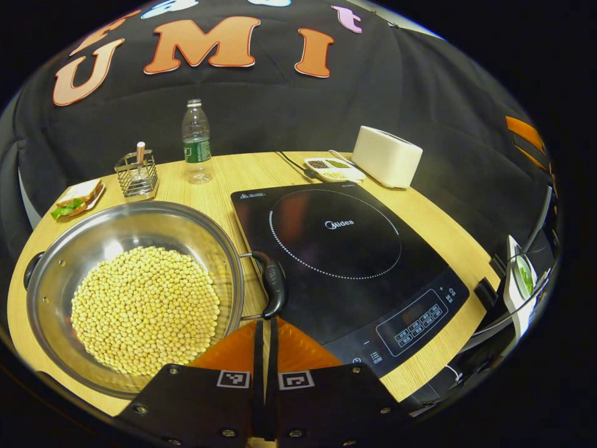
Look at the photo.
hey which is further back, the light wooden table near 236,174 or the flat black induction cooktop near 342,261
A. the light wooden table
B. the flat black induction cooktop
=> A
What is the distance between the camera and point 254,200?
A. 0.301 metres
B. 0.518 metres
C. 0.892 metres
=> A
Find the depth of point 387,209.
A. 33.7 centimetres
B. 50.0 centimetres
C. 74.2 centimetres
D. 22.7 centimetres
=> A
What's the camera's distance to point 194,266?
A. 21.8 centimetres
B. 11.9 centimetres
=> A
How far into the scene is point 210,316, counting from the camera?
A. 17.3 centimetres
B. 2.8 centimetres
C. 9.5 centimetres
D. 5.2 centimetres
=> A
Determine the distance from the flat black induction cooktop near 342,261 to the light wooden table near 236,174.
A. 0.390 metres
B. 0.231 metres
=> A
